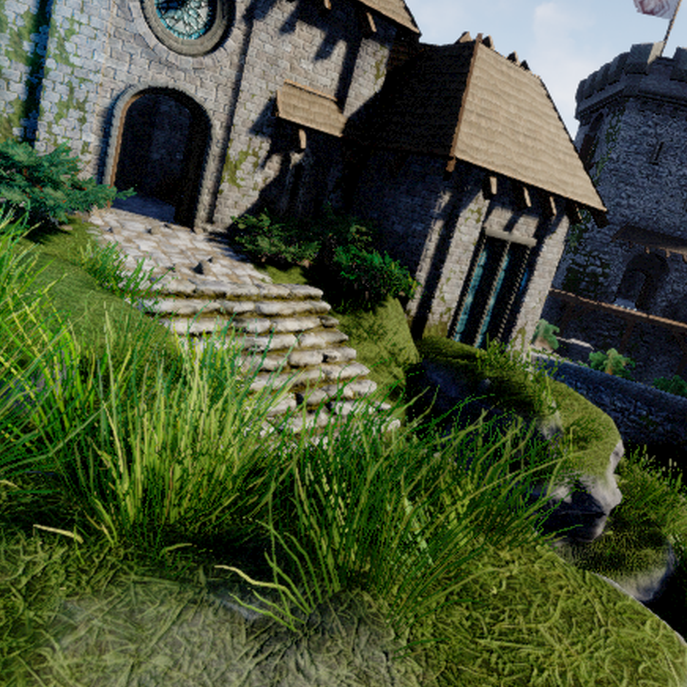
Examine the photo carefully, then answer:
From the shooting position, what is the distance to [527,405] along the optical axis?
9120mm

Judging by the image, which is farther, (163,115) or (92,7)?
(163,115)

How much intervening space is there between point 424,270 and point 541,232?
4.47m

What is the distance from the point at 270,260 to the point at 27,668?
9.59m

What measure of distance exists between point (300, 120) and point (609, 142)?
33.3 metres

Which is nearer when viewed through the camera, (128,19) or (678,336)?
(128,19)

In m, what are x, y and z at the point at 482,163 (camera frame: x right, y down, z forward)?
(3.07, -4.09, 11.21)

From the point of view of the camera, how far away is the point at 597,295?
126 feet

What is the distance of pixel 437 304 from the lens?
12606 mm

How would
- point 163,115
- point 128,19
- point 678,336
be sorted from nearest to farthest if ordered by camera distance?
point 128,19
point 163,115
point 678,336

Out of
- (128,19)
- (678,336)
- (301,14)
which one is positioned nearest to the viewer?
(128,19)

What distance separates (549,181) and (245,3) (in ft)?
28.4

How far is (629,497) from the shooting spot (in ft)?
28.9

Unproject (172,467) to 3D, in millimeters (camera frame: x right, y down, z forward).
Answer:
(-732, 510, 2146)

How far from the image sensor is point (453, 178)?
37.8 feet

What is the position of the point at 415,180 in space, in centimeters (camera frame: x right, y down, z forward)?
(170, -401, 1203)

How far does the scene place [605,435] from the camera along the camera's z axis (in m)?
9.37

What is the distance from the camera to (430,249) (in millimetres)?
11997

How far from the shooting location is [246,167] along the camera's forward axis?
11260 mm

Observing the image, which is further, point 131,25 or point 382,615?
point 131,25

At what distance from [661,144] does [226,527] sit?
4227 cm

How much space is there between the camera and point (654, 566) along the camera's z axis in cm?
857

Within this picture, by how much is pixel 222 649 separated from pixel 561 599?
147 cm
